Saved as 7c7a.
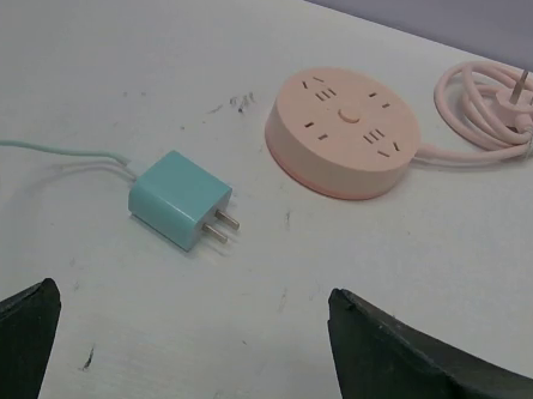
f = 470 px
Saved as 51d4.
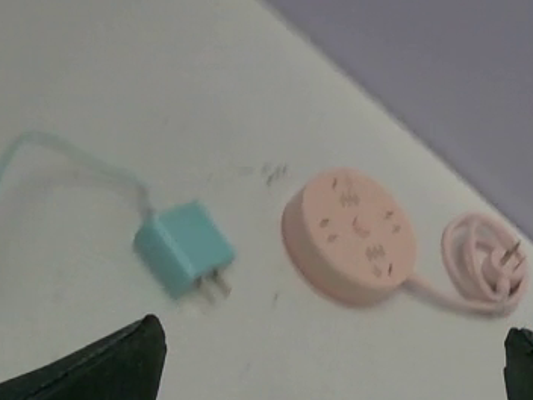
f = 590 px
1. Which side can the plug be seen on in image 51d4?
left
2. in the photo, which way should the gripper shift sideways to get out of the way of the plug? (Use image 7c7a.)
right
